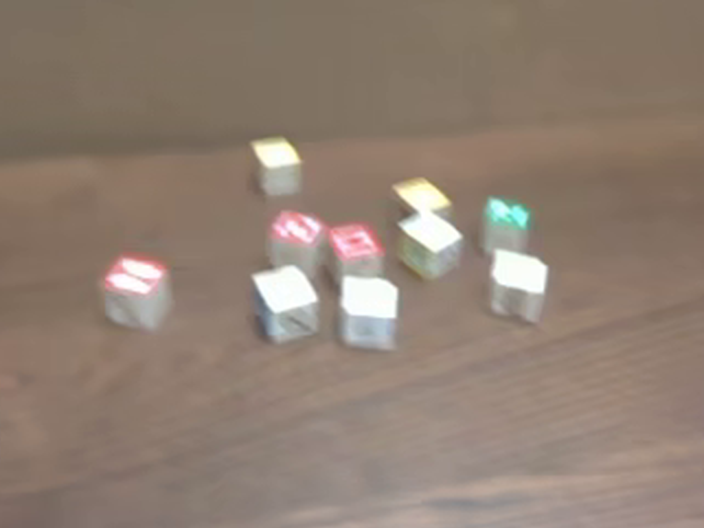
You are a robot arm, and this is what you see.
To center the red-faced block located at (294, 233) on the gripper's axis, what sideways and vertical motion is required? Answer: 4.2 cm to the left / 18.5 cm down
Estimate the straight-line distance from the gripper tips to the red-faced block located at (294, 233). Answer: About 40.3 cm
